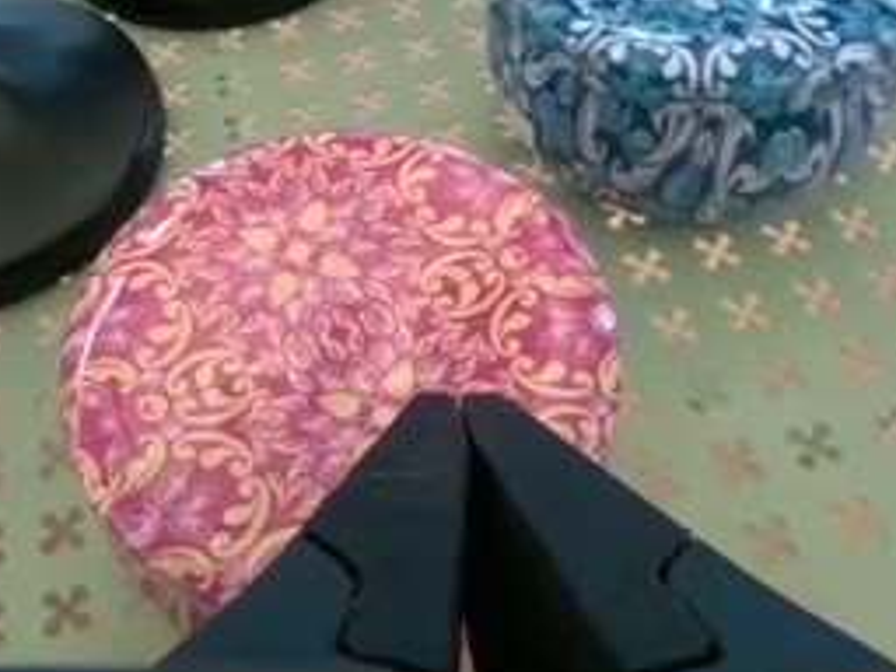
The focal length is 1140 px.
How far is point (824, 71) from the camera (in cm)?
14.6
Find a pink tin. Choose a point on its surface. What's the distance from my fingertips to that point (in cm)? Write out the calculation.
Where the fingertips would meet: pixel (451, 443), depth ≈ 11.0 cm
Pink tin: pixel (337, 320), depth ≈ 12.5 cm
Ahead = object depth − fingertip depth = 12.5 − 11.0 = 1.5 cm
Right of the fingertips ≈ -1.1 cm
Down from the fingertips ≈ -1.1 cm
Total distance = √(ahead² + right² + down²) = √(1.5² + (-1.1)² + (-1.1)²) = 2.2 cm
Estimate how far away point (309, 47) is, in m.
0.211
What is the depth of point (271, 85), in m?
0.206
